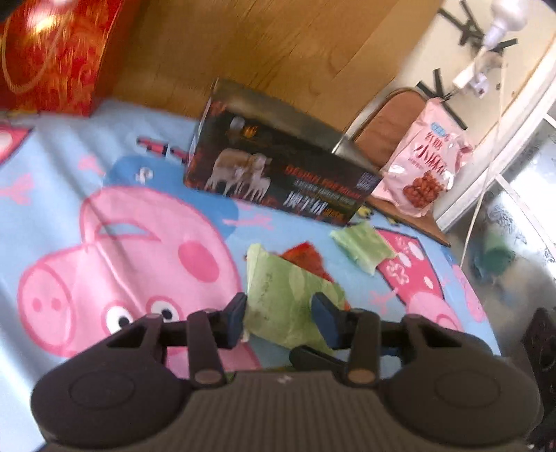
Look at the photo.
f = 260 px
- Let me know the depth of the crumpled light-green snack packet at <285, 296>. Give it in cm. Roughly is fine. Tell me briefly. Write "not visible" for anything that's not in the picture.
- The depth is 15 centimetres.
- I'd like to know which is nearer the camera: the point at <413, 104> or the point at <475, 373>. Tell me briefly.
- I'd say the point at <475, 373>.
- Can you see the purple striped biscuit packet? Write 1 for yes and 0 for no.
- 0
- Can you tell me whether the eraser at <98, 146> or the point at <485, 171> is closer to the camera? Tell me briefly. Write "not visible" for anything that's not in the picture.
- not visible
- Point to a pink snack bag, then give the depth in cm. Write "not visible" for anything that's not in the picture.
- <424, 163>, 42 centimetres
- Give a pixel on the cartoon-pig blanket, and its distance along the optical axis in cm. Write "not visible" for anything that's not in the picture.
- <139, 243>, 16 centimetres
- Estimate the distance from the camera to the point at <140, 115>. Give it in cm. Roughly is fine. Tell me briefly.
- The point at <140, 115> sits about 26 centimetres away.
